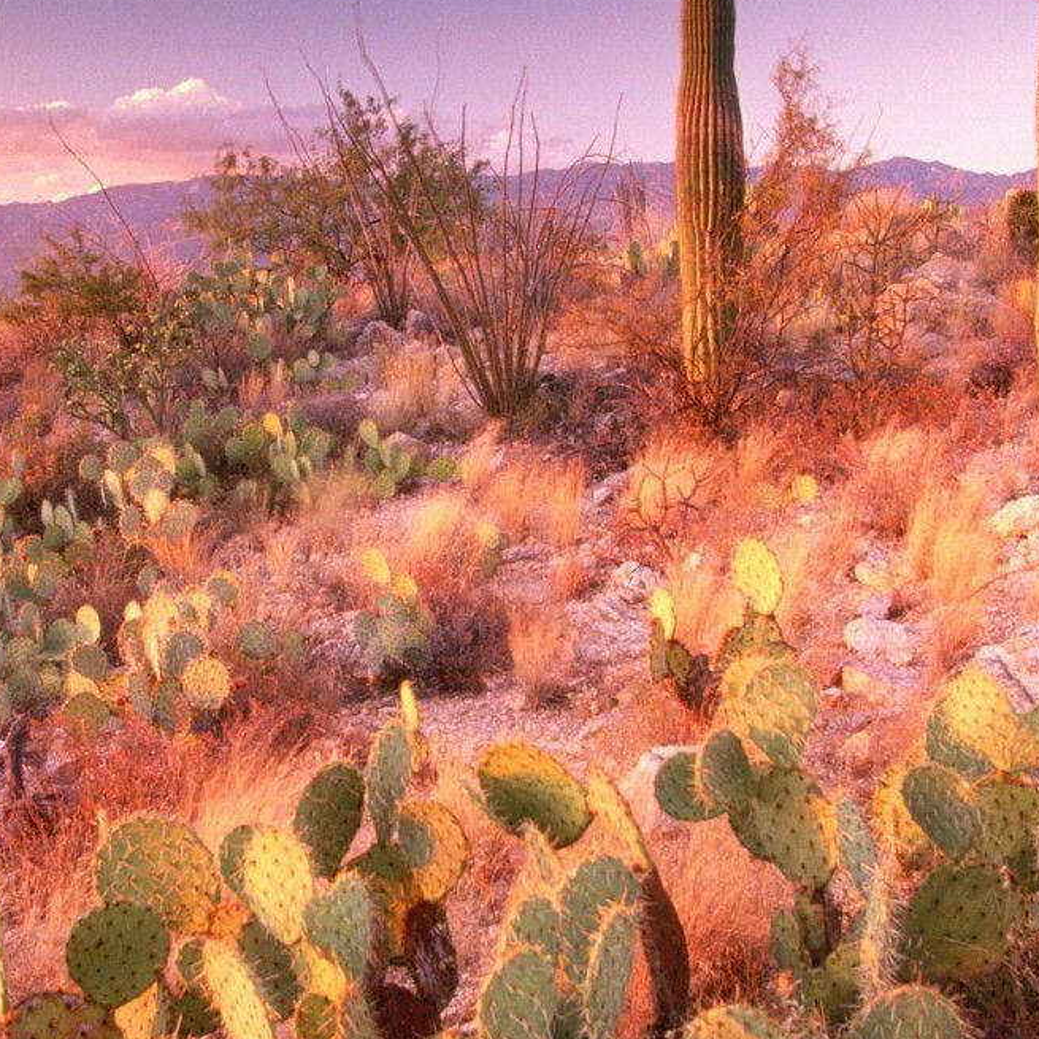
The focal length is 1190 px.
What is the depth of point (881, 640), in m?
4.660
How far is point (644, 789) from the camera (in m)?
3.525
